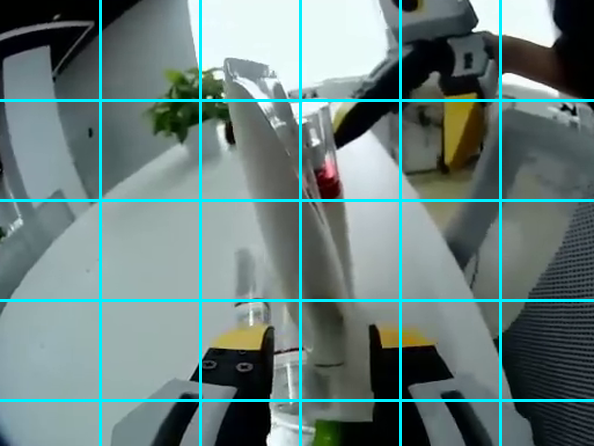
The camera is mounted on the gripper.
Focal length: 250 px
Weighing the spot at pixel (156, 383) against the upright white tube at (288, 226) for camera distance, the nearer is the upright white tube at (288, 226).
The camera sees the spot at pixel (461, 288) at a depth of 0.185 m.
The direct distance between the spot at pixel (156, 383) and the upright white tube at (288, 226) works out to 0.212 m.
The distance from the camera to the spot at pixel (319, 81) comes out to 1.903 m.
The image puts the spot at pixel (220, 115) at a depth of 0.803 m.
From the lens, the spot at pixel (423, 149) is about 1.871 m away.
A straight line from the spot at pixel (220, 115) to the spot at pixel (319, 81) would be 1.470 m long.
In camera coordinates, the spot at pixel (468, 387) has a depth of 0.046 m.
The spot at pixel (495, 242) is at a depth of 1.221 m.
